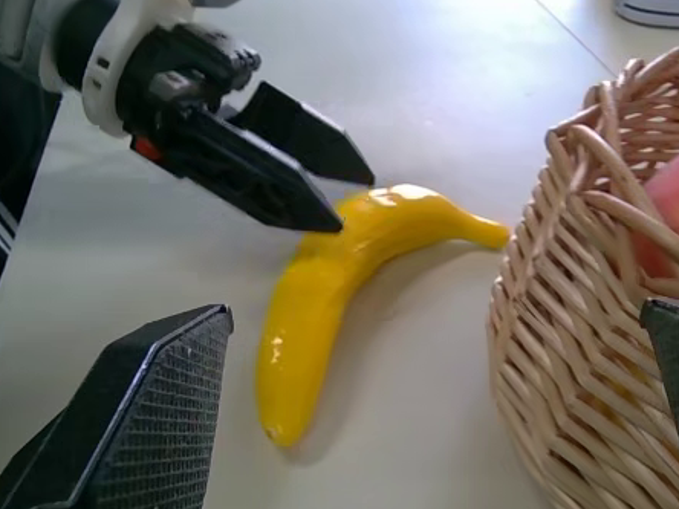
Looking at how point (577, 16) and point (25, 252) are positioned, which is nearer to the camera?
point (25, 252)

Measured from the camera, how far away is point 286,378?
0.717 feet

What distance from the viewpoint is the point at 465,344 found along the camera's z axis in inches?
9.82

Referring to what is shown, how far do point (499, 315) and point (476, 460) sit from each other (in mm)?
53

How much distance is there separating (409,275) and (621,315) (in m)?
0.141

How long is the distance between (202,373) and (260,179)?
168 mm

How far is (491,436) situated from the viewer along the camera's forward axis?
215 mm

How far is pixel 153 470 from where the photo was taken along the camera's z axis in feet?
0.228

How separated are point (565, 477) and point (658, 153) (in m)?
0.138

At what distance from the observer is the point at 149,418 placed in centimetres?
7.0

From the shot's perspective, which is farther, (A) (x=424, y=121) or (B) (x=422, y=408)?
(A) (x=424, y=121)

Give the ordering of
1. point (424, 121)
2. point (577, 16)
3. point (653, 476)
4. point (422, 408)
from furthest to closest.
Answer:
point (577, 16) > point (424, 121) > point (422, 408) > point (653, 476)

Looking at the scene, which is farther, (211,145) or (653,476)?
(211,145)

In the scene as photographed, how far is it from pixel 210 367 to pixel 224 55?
0.197 meters

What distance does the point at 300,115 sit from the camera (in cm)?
32.0

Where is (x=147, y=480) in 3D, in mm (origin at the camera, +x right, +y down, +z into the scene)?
(-22, 26, 68)

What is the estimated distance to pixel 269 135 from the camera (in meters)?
0.326

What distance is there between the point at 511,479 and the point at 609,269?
0.092 metres

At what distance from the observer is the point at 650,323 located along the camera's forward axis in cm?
9.7

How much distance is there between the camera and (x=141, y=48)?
0.254 m

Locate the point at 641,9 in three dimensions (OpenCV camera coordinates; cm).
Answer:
(25.7, -20.8, 50.5)

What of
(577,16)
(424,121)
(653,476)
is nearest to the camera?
(653,476)

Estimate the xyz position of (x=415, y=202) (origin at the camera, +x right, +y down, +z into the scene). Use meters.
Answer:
(0.036, -0.024, 0.285)
